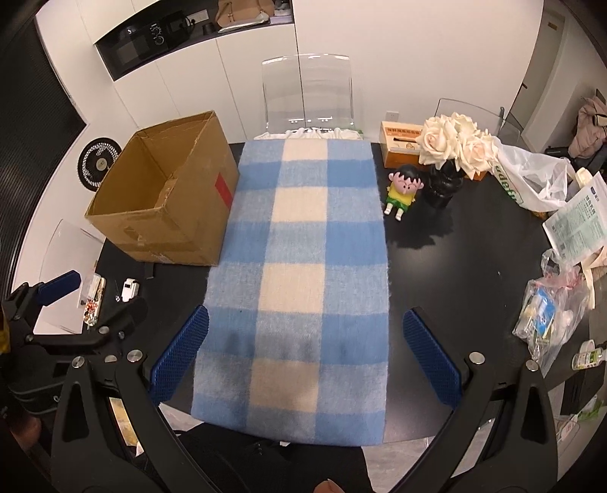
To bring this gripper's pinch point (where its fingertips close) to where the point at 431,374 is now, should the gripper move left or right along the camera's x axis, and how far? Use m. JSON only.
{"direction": "right", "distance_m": 0.056}

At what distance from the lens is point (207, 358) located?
418mm

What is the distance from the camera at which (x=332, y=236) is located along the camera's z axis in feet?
1.711

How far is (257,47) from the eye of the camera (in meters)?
0.911

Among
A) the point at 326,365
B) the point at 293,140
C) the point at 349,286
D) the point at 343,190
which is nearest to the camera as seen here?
the point at 326,365

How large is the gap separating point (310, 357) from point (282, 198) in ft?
1.232

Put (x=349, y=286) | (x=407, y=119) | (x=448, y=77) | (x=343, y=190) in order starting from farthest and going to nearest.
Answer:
(x=407, y=119), (x=448, y=77), (x=343, y=190), (x=349, y=286)

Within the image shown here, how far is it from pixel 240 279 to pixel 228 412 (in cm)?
29.5

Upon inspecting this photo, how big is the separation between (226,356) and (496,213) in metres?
0.791

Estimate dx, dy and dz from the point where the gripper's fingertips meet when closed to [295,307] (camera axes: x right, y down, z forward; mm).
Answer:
(-19, 100, 329)

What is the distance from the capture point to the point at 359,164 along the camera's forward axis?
61.3 cm

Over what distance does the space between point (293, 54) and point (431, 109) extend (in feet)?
2.992

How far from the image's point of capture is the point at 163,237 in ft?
1.275

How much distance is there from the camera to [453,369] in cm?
6.6

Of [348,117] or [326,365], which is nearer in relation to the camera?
[326,365]

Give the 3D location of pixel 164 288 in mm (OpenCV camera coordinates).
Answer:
(-348, 121, 498)

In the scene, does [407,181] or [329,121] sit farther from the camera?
[329,121]

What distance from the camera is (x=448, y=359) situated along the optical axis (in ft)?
0.232

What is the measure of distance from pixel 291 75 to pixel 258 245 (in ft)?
3.428

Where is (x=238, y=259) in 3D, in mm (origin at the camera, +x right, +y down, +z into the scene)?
(-150, 45, 514)

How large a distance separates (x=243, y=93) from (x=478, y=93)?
150.3cm

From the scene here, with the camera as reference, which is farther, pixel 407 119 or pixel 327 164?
pixel 407 119

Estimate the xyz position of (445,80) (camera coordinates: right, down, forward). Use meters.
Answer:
(0.840, -0.951, 0.956)

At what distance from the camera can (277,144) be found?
0.678m

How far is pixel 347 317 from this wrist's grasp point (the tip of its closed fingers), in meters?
0.343

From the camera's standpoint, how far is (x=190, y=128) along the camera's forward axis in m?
0.496

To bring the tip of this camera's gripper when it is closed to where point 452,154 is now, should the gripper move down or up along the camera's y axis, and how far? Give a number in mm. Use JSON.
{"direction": "up", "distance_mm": 199}
